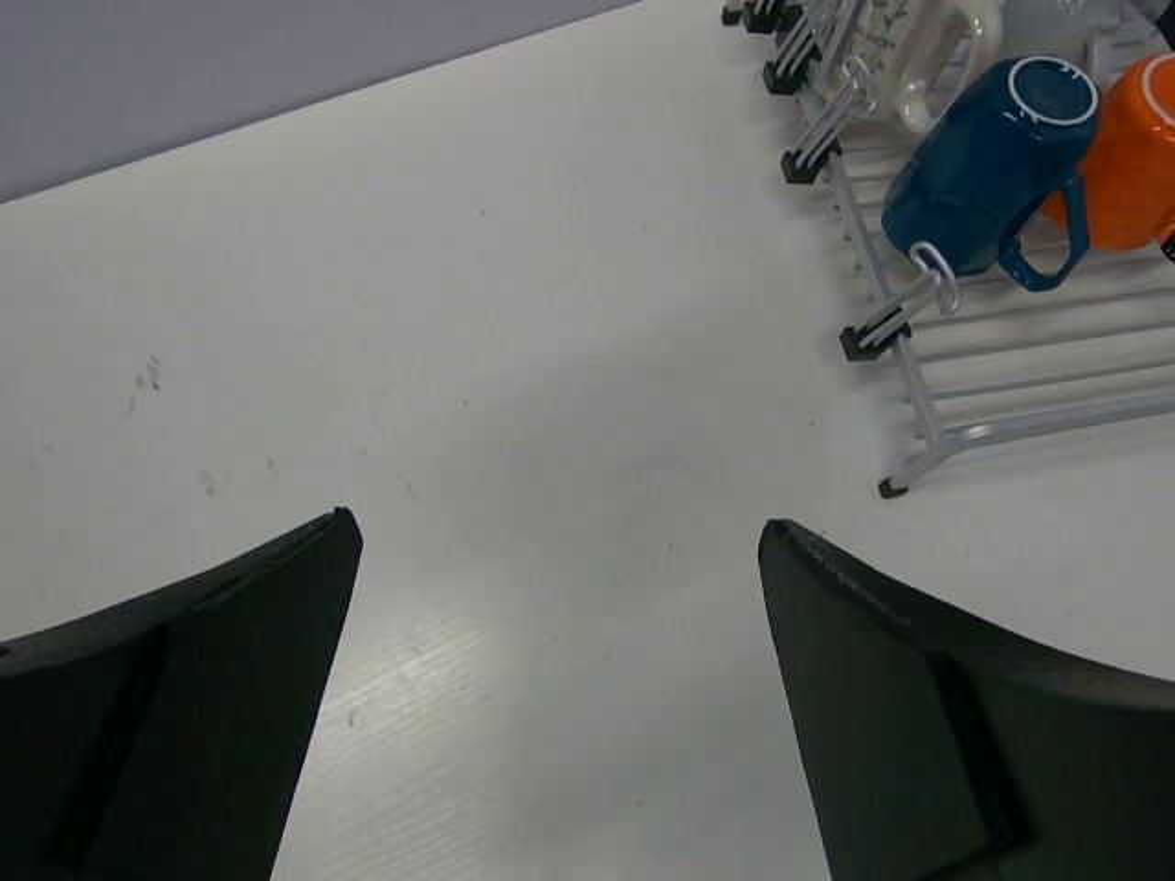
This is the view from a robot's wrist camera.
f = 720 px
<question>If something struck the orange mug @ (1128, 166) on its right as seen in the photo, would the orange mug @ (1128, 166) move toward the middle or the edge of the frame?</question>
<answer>the middle</answer>
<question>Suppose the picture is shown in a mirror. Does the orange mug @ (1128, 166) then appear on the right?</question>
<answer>no</answer>
